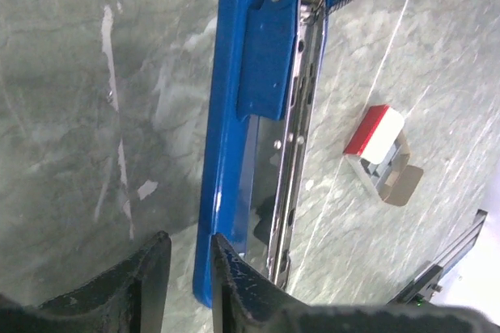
The approach depth from the fingertips to the blue stapler @ <269, 30> is about 0.04 m.
Relative to the jaws, the side-to-side position of the small red-and-white staple box @ <376, 151> is 0.11 m to the right.
Relative to the end effector, the blue stapler @ <269, 30> falls on the right.
The depth at the small red-and-white staple box @ <376, 151> is 0.21 m.
